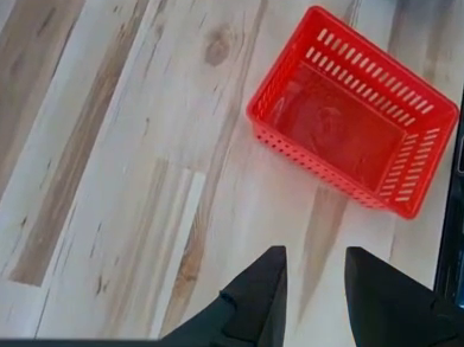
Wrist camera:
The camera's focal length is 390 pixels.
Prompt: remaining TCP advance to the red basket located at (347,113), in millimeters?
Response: About 268 mm.

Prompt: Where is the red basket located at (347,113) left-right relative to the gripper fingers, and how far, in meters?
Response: It comes to 0.044 m right.

